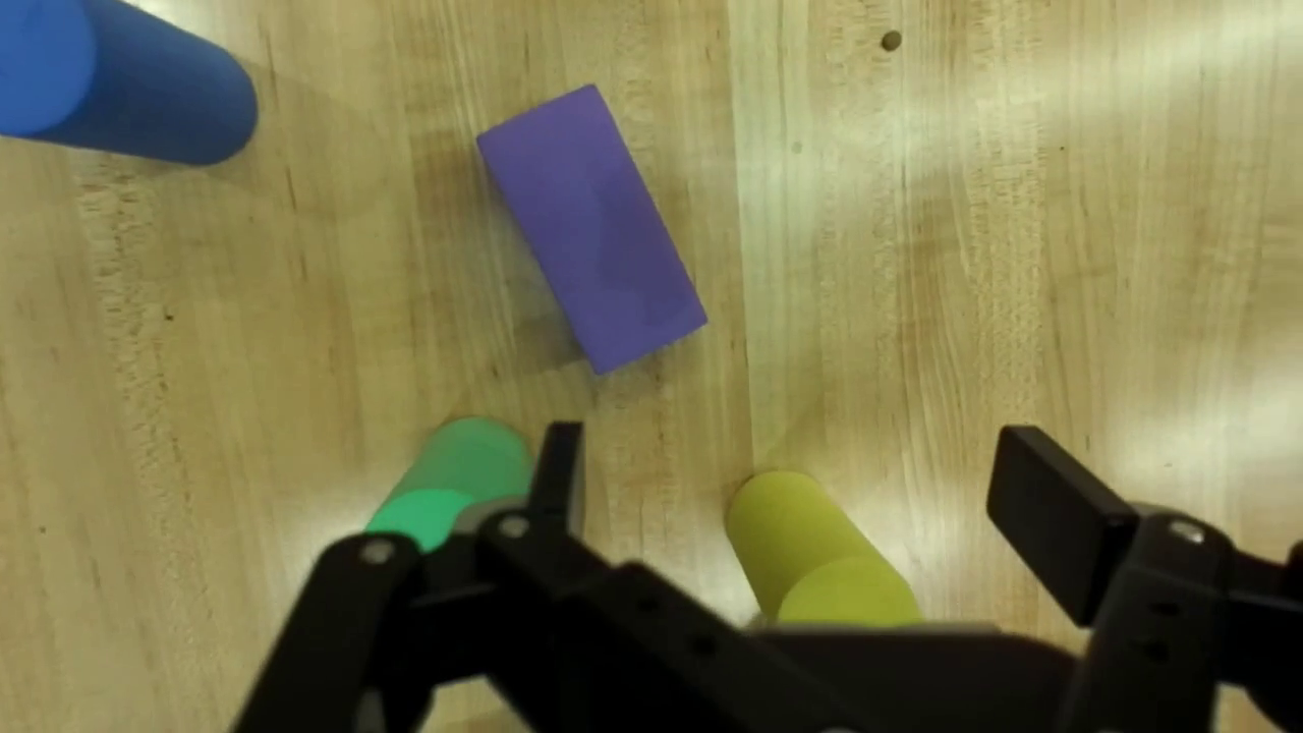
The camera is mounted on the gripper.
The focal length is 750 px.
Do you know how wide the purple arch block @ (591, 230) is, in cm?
roughly 3.7 centimeters

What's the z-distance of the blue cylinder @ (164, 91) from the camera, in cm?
roughly 19.2 centimeters

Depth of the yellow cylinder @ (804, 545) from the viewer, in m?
roughly 0.208 meters

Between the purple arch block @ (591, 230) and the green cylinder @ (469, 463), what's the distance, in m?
roughly 0.074 meters

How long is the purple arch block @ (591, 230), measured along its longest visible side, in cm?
roughly 7.6 centimeters

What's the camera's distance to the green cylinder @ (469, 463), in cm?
roughly 20.8 centimeters

